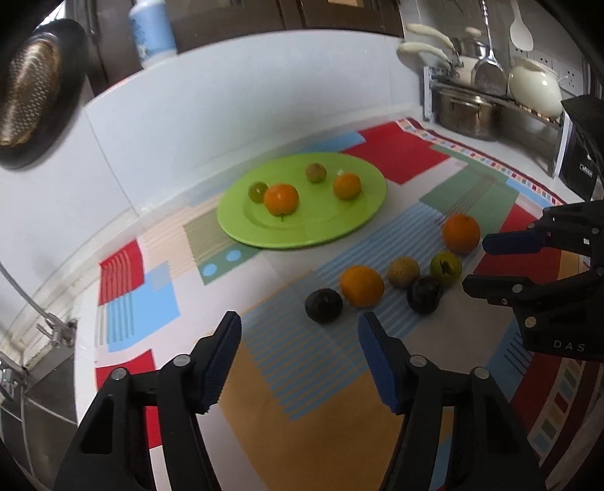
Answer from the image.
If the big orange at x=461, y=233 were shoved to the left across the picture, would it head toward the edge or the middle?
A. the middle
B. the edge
A. the middle
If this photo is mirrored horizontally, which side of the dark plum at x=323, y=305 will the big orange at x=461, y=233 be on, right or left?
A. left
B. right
A. left
